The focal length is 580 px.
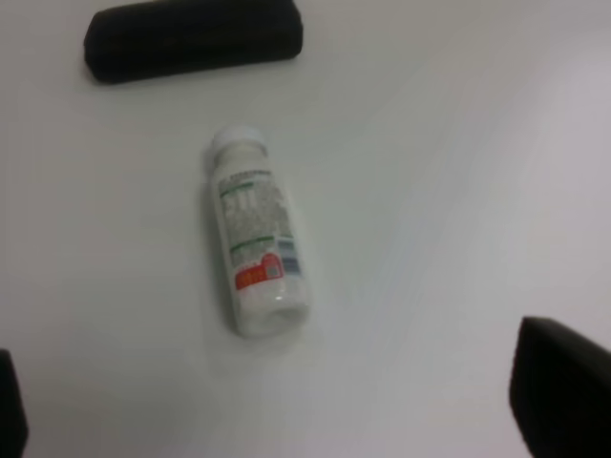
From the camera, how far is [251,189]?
371 mm

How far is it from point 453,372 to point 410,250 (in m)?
0.087

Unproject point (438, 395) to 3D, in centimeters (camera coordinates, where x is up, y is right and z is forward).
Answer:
(-9.4, 7.7, 35.7)

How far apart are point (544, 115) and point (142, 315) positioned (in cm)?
33.3

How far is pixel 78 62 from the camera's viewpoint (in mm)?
489

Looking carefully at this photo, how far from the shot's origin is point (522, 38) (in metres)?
0.494

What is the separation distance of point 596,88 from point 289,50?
245 millimetres

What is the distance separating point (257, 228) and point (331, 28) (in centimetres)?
23.3

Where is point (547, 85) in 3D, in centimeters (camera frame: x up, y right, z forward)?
(12.4, 18.8, 47.1)

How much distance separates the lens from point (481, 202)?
1.381ft

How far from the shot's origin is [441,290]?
0.390m

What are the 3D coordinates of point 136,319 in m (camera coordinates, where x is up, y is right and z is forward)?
(-0.051, -0.114, 0.382)

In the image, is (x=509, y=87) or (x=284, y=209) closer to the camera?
(x=284, y=209)

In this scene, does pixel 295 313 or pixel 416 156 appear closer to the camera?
pixel 295 313

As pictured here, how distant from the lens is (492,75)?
476mm

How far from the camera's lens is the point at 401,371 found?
36.4cm

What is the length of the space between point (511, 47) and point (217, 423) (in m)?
0.376

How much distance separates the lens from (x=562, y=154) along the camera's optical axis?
1.442 ft

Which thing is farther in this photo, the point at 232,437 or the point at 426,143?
the point at 426,143

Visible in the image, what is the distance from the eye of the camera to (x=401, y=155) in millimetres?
441

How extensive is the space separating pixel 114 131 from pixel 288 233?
18.3 centimetres
